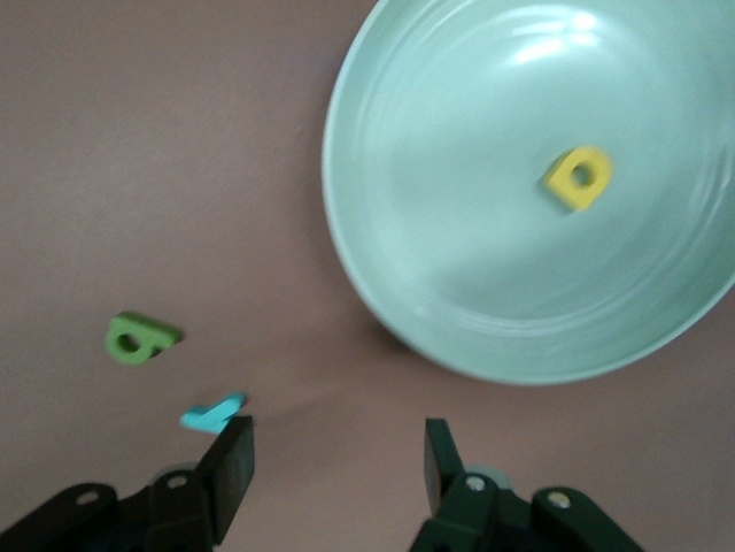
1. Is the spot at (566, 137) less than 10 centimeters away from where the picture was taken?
no
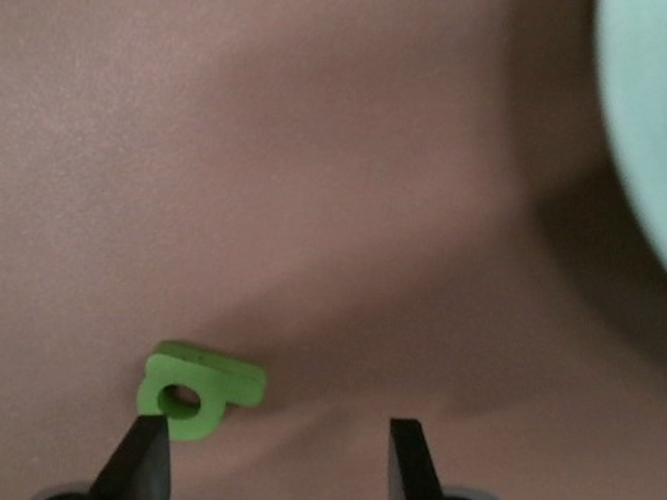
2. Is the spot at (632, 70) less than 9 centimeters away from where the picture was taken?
no
